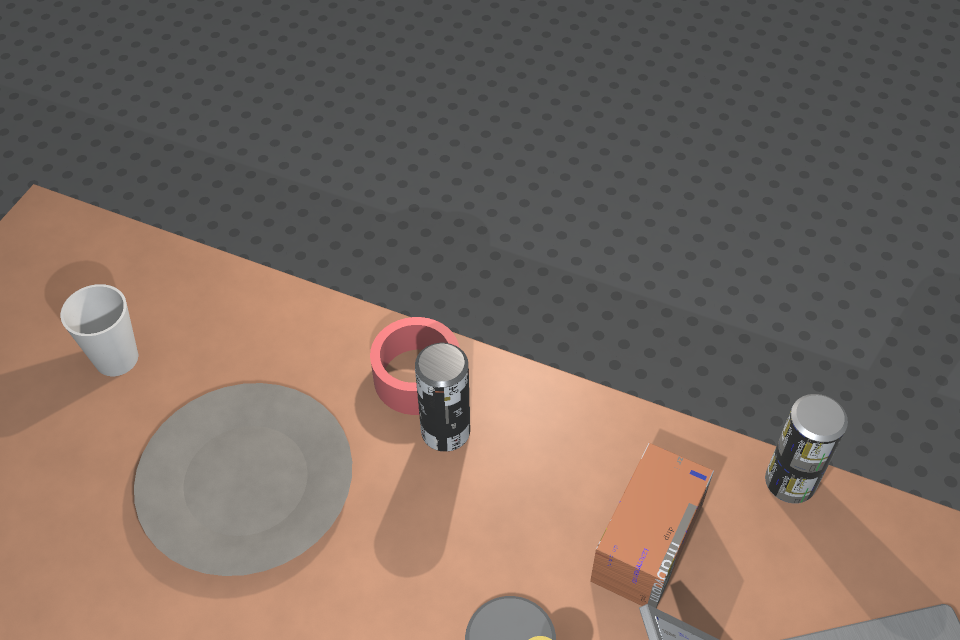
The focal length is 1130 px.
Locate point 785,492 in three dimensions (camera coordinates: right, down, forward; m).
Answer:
(0.310, 0.175, 1.148)

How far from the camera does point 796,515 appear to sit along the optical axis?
1.157 m

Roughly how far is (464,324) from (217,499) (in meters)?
1.280

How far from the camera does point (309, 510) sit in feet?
3.782

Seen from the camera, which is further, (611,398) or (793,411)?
(611,398)

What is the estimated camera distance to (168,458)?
1189 mm

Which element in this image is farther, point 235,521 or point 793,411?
point 235,521

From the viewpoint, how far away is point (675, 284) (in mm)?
2473

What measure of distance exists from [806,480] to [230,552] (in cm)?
57.7

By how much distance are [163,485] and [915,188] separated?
2045 millimetres

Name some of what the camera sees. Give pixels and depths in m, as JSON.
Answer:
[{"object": "box", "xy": [650, 526], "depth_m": 1.067}]

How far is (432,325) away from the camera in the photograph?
124.3 centimetres

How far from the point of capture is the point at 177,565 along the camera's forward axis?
1129 millimetres

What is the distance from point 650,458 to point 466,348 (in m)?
0.272

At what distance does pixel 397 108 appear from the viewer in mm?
2806

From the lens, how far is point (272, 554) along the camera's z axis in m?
1.121

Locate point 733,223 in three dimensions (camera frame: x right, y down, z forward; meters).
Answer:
(0.578, -0.220, 2.576)

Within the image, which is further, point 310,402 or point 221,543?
point 310,402
